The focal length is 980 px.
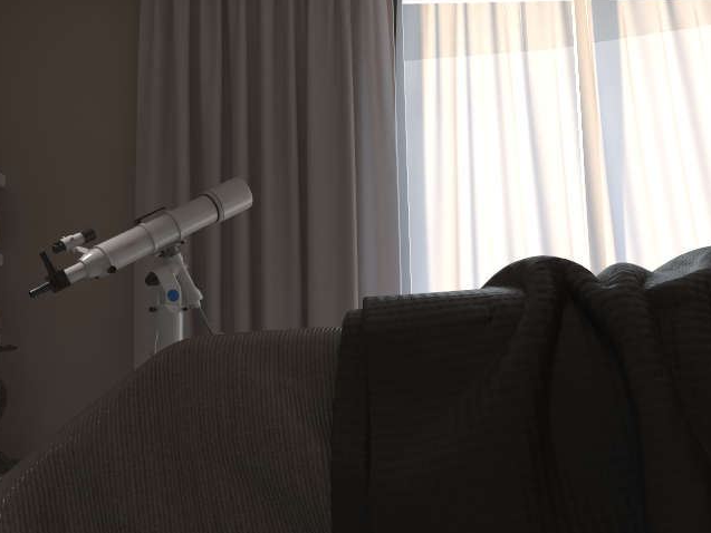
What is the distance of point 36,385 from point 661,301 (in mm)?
3704

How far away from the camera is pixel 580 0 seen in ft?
13.3

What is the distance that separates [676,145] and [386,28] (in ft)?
4.24

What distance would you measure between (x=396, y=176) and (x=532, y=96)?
660mm

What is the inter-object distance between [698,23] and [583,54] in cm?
53

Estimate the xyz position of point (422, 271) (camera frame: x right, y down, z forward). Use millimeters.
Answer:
(272, 21, 3946)

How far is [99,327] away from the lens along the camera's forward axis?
404 cm

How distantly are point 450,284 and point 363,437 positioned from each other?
3268mm

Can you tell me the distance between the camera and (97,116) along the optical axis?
4.20 m

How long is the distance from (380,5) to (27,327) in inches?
76.5

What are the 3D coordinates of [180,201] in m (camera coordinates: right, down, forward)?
(-0.68, -0.26, 3.95)

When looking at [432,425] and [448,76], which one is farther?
[448,76]

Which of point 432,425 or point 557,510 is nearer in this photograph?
point 557,510

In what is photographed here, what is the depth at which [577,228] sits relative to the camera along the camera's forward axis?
398 centimetres

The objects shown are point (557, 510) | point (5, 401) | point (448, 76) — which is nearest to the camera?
point (557, 510)

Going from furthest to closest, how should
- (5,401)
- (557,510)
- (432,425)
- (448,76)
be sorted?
(448,76)
(5,401)
(432,425)
(557,510)

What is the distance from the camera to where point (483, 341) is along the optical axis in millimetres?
657

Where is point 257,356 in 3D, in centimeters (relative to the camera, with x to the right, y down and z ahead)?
(-7, 6, 71)

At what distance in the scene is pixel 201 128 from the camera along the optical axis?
4030 millimetres

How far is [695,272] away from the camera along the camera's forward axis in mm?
666

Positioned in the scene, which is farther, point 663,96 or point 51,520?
point 663,96

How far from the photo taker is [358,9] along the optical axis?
415 centimetres

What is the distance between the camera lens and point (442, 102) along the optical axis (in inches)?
158
